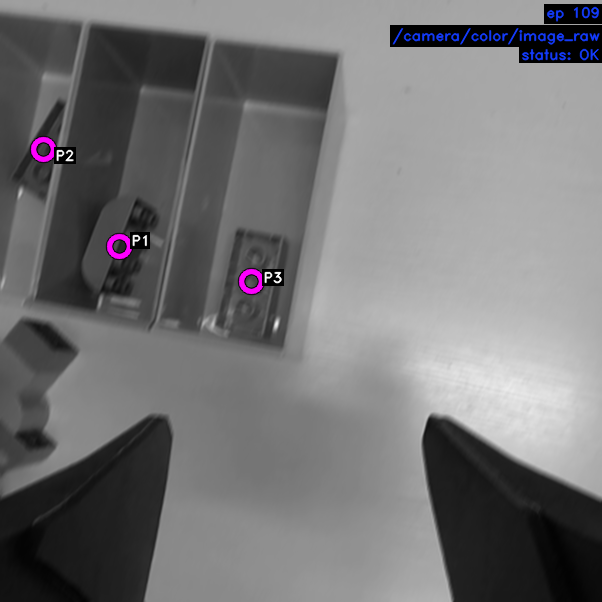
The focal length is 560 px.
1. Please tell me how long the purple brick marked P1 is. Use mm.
About 64 millimetres.
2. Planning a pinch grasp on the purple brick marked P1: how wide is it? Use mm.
About 37 millimetres.
